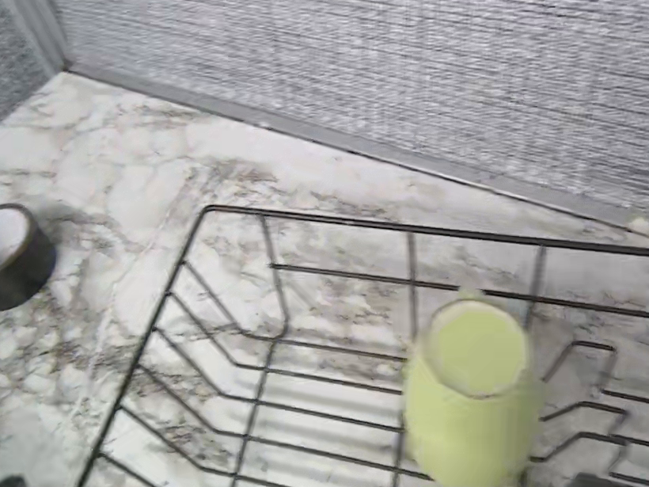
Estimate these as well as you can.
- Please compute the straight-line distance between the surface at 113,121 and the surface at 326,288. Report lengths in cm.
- 38.9 centimeters
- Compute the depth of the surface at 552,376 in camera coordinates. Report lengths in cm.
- 41.8 centimeters
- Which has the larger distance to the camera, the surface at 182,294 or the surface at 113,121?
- The surface at 113,121
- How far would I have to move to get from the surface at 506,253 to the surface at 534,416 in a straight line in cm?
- 20.6 centimeters
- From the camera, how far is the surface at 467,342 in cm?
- 29.8 centimeters
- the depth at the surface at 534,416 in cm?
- 30.3 centimeters
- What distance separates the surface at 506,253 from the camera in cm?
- 48.6 centimeters
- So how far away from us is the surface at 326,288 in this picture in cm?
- 48.8 centimeters
